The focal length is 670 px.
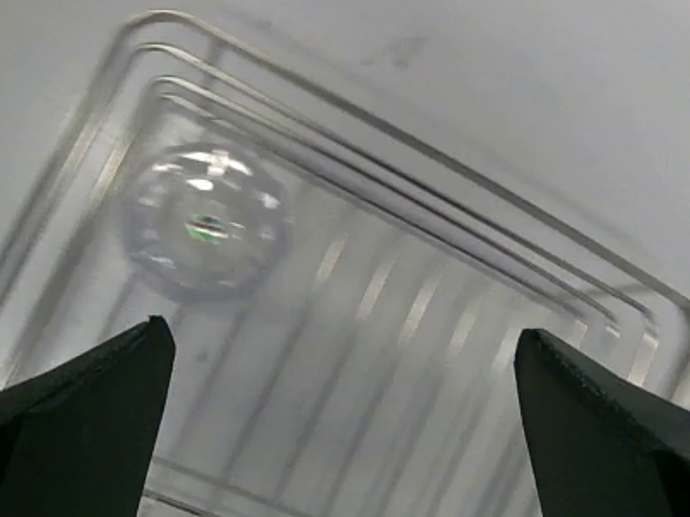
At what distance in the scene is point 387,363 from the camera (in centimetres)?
40.3

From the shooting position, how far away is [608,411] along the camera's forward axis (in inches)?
3.74

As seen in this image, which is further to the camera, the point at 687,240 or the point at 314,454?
the point at 687,240

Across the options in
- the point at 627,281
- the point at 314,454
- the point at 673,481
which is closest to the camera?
the point at 673,481

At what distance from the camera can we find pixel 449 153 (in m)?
0.405

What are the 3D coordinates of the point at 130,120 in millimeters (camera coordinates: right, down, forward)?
(-115, -75, 366)

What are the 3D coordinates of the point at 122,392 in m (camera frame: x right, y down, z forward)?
(-0.040, 0.024, 0.122)

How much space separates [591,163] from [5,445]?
40.5 cm

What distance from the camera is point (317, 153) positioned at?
0.388 meters

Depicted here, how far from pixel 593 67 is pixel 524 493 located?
0.911ft

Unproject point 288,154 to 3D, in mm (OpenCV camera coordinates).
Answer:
(-32, -59, 385)

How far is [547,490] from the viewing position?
12.5 centimetres

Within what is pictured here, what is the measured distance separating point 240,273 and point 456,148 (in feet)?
0.489

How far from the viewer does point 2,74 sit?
13.83 inches

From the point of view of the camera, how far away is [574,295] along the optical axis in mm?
427

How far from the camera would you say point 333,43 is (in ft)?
1.269

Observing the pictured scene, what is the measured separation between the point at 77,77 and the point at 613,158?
32.5 cm

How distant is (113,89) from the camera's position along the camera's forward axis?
0.363 metres

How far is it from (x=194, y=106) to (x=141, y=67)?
34mm

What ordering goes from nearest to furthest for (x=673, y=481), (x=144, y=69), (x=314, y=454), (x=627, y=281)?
(x=673, y=481) < (x=144, y=69) < (x=314, y=454) < (x=627, y=281)

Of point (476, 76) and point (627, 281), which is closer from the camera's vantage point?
point (476, 76)

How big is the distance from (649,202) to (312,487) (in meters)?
0.283

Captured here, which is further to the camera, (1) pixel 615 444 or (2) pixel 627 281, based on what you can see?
(2) pixel 627 281
